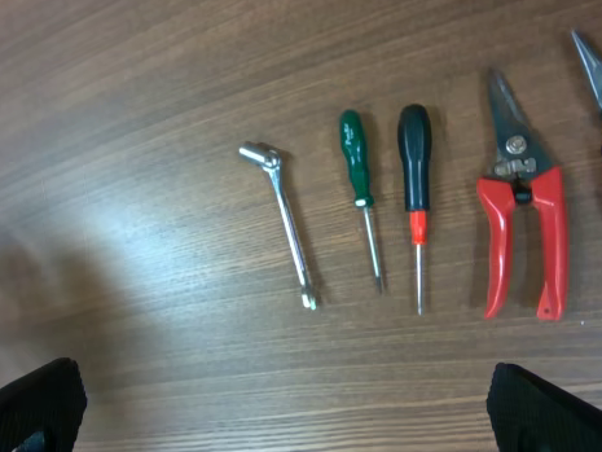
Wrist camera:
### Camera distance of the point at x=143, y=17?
about 393 millimeters

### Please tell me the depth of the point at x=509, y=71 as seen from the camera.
about 298 millimeters

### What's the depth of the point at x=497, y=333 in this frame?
about 293 millimeters

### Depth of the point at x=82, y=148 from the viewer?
about 409 millimeters

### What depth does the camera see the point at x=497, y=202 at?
about 283 millimeters

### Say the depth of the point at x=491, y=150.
about 299 millimeters

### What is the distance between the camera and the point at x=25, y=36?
about 439 millimeters

